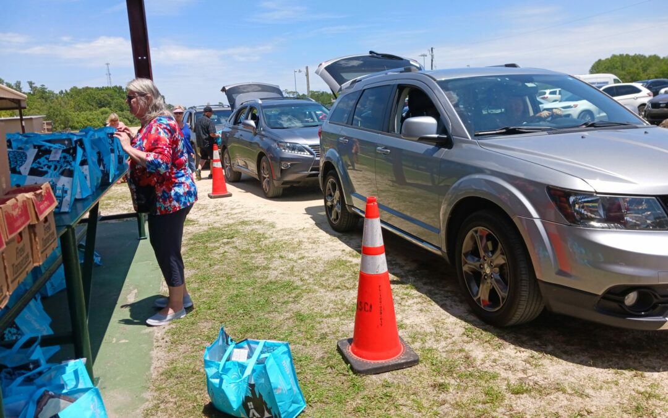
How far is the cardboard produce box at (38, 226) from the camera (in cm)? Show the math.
Edges: (14, 188), (43, 262)
Actual span ≈ 35.2 cm
Apparent span = √((43 − 14)² + (262 − 188)²) = 79 px
Focal length ≈ 520 px
Distance = focal length × actual span / apparent span = 520 × 35.2 / 79 = 231.7 cm
